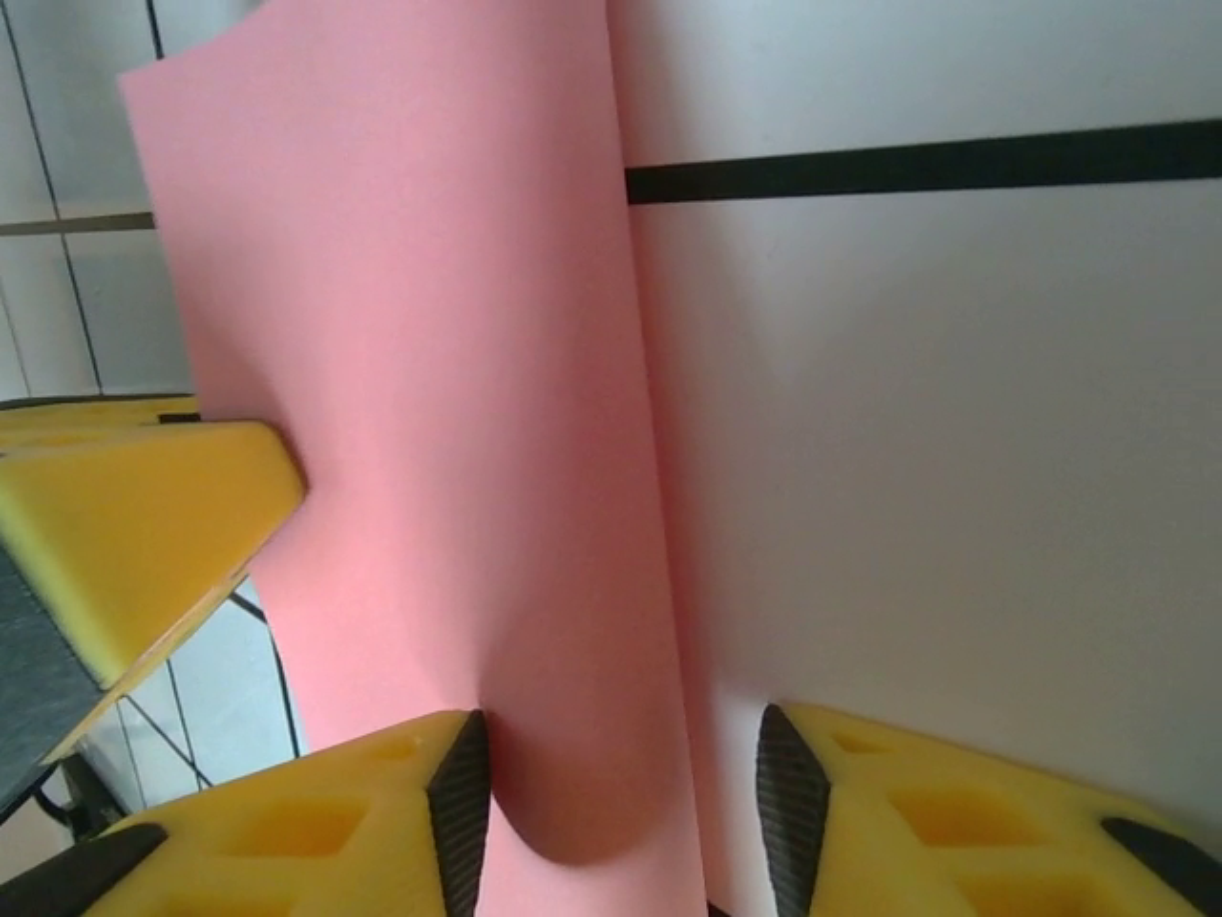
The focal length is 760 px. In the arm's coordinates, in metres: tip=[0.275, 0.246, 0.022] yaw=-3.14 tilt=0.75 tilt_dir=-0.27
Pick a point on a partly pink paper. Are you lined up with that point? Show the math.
Partly pink paper: pixel (409, 362)
Going straight down, the gripper lands at: (627, 745)
Offset right in the picture: about -0.019 m
Offset up in the picture: about 0.047 m
Picture right, in the arm's axes = (cos(yaw), sin(yaw)) = (cos(-3.14), sin(-3.14)) = (-1.000, -0.002)
Picture up, in the arm's axes = (-sin(yaw), cos(yaw)) = (0.002, -1.000)
Move = offset right * picture right + offset up * picture up = -0.019 * (-1.000, -0.002) + 0.047 * (0.002, -1.000) = (0.019, -0.047) m
New position = tip + move = (0.275, 0.246) + (0.019, -0.047) = (0.294, 0.199) m
Length of the move = sqrt(0.019^2 + (-0.047)^2) = 0.051 m
Lined up (within 0.02 m)? 0.051 >= 0.02, so no
